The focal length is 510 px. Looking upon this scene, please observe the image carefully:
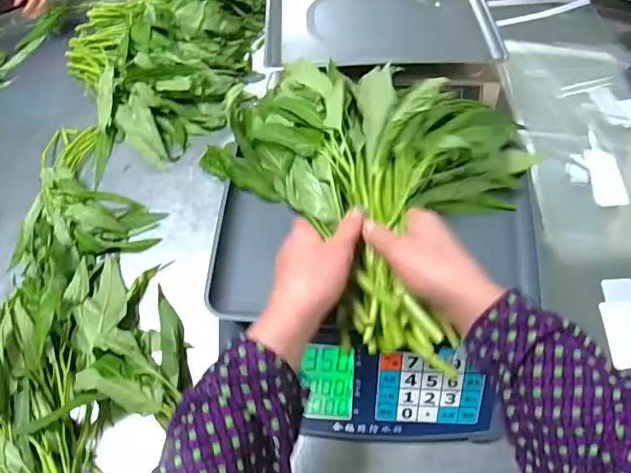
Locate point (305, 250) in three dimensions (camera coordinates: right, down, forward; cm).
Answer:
(-0.9, 1.2, 41.4)

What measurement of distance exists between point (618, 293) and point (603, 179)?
0.184 meters

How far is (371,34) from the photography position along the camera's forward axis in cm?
71.5

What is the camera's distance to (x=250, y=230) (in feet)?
1.738

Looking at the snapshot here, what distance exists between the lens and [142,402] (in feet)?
1.682

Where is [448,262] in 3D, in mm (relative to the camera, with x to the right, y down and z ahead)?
(99, 19, 368)

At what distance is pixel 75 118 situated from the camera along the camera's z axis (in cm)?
84.1

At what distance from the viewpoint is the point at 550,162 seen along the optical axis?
69.3cm

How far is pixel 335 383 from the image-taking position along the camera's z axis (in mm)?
508

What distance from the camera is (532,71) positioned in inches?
31.73

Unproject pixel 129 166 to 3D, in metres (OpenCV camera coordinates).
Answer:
(-0.288, -0.114, 0.746)

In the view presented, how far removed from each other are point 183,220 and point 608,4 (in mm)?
1017

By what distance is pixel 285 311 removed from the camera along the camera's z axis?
1.224 feet

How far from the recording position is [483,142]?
1.694ft
